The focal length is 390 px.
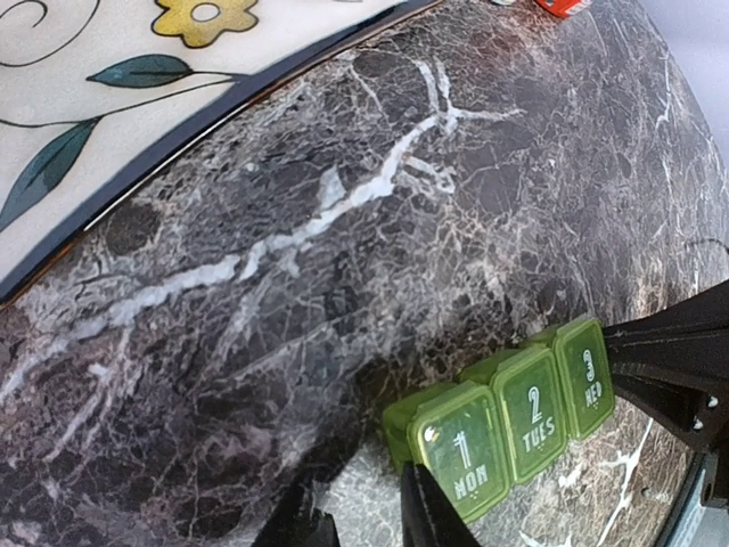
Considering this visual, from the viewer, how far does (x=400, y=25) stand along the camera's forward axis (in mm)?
133

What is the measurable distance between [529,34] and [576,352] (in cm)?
16.3

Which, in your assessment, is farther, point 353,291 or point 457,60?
point 457,60

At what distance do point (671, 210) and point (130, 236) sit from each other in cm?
31.5

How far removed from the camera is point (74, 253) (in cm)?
8.5

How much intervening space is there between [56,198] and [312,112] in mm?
79

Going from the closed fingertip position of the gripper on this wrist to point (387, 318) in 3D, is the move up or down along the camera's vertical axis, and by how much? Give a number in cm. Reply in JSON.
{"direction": "up", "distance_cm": 4.1}

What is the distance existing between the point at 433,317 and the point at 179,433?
3.33 inches

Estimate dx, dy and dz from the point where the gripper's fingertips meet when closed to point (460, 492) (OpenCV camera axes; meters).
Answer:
(0.027, 0.007, 0.002)

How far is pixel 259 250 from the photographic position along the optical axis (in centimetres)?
10.5

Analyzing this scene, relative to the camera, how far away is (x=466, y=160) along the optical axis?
0.137 metres

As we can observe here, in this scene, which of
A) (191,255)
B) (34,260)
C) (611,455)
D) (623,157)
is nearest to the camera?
(34,260)

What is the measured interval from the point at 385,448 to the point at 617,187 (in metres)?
0.186

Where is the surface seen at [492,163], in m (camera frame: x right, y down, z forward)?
(0.054, -0.043, 0.142)

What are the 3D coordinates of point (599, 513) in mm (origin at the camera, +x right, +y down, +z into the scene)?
(135, 131, 158)

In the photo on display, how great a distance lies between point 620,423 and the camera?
16.7cm

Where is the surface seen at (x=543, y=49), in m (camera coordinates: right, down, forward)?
(0.102, -0.122, 0.171)

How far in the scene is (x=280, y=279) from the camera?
0.107 m

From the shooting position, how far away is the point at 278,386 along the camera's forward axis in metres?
0.103

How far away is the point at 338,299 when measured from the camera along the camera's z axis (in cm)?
11.3

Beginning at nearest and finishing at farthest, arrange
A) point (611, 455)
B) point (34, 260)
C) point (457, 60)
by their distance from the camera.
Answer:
point (34, 260) < point (457, 60) < point (611, 455)

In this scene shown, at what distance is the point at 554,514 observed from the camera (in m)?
0.143

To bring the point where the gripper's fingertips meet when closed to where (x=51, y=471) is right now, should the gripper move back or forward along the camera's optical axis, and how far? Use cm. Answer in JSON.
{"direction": "back", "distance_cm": 1.7}

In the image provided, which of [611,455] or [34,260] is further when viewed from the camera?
[611,455]

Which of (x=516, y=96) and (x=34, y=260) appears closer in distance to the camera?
(x=34, y=260)

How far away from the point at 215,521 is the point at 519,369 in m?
0.100

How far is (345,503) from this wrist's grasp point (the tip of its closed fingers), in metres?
0.023
